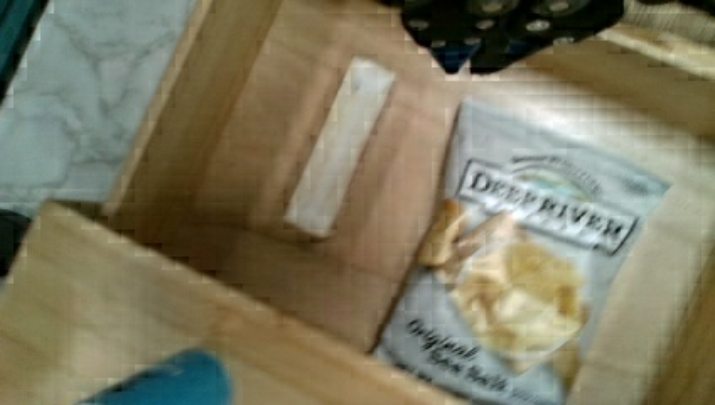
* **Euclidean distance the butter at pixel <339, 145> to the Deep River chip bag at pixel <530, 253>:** 13cm
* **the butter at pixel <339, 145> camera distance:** 33cm
